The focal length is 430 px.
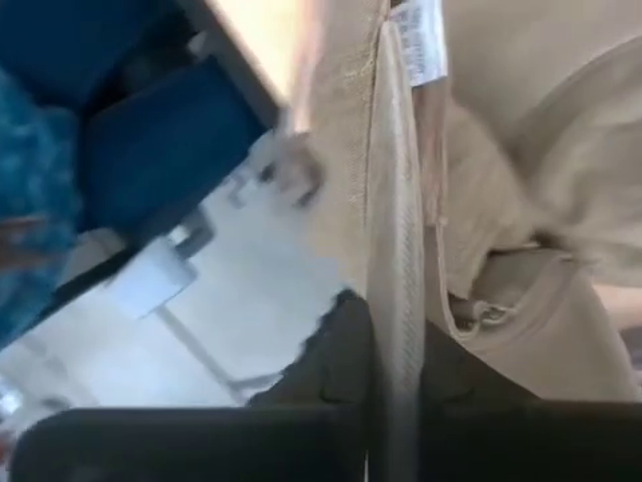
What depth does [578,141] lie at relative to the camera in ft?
0.71

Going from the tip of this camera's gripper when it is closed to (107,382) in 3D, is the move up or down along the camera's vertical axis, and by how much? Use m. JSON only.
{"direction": "down", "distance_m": 0.724}

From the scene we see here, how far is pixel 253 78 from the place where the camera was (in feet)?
0.97

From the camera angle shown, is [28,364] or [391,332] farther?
[28,364]

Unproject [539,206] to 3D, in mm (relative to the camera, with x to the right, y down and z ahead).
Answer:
(118, -18, 229)

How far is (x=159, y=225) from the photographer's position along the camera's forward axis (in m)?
0.77

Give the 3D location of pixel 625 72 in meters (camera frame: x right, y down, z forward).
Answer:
(0.144, -0.079, 0.199)

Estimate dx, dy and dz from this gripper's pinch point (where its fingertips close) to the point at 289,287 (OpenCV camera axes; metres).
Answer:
(-0.107, 0.119, 1.199)

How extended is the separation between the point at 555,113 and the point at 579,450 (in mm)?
226

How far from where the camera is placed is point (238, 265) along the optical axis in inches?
52.86

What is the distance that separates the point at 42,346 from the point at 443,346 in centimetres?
280.4

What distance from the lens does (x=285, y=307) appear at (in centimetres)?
136.4

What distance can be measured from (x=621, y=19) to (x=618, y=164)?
0.221 ft

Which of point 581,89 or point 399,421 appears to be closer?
point 399,421

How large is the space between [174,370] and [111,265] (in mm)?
1297

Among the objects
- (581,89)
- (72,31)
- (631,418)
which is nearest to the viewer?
(631,418)

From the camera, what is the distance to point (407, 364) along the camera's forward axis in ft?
0.24

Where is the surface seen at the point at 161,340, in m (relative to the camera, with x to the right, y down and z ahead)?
(-0.667, 0.417, 1.832)

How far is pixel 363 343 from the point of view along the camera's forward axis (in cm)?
7.9

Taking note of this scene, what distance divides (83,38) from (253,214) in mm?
646

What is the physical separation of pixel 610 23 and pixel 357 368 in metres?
0.22

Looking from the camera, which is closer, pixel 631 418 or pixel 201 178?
pixel 631 418

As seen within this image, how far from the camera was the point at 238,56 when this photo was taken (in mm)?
292

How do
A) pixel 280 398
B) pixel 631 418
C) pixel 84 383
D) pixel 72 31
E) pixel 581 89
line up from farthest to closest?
pixel 84 383, pixel 72 31, pixel 581 89, pixel 280 398, pixel 631 418

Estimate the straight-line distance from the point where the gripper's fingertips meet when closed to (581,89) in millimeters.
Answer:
181

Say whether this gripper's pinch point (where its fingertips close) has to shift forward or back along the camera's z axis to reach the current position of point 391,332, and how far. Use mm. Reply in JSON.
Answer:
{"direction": "back", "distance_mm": 29}

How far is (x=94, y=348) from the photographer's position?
7.052 ft
